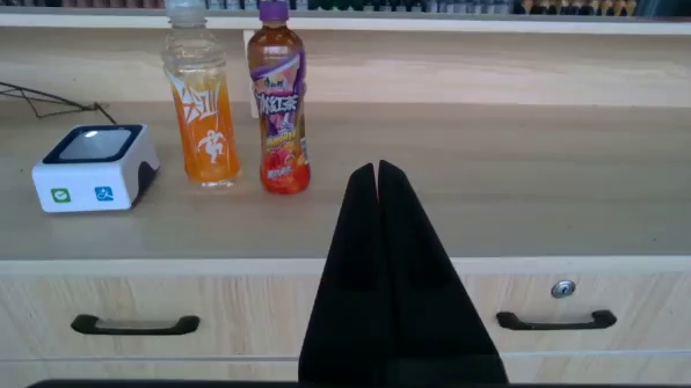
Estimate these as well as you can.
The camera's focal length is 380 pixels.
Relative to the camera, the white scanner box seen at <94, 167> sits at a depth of 41.5 cm.
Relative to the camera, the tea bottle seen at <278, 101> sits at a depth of 40.4 cm.
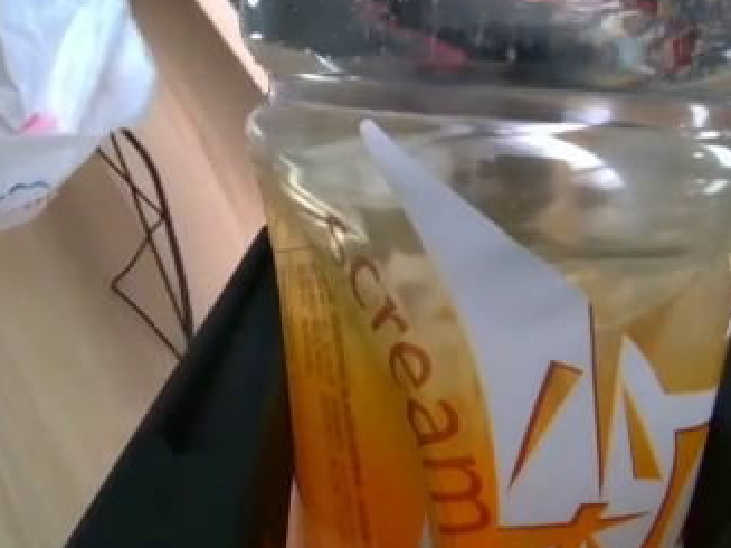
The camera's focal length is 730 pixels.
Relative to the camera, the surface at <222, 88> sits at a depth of 63.3 cm.
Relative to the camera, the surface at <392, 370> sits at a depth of 8.2 cm.
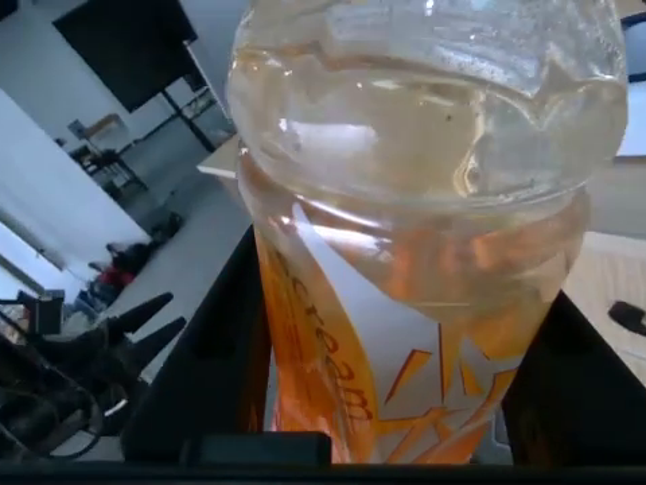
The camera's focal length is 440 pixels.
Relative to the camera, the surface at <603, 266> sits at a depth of 31.0 cm.
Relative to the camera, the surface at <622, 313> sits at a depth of 32.7 cm.
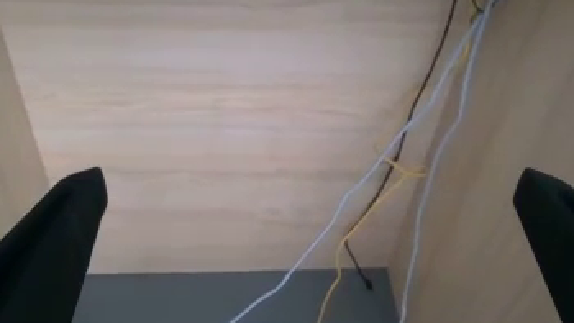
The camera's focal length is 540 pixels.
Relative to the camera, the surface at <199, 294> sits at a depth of 121.8 cm.
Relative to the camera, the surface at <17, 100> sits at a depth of 89.7 cm.
